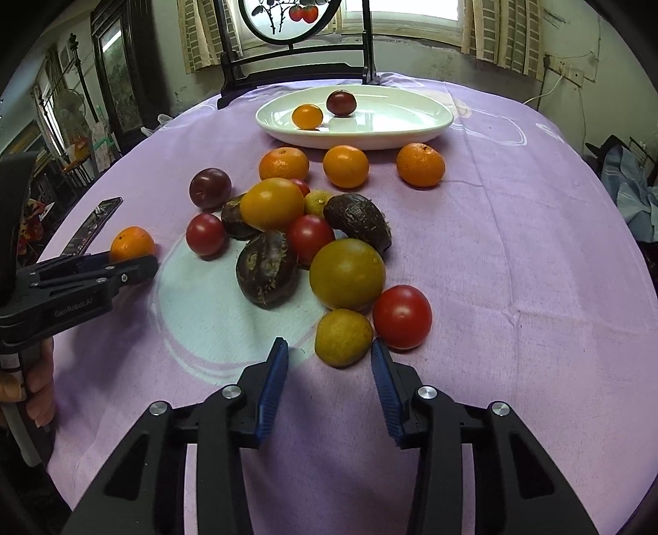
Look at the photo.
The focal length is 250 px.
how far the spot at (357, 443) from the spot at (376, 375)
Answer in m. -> 0.035
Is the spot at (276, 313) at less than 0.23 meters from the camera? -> yep
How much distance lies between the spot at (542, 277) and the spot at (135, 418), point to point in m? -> 0.290
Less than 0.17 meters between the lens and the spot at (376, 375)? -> yep
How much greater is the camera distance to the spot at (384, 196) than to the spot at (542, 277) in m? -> 0.062
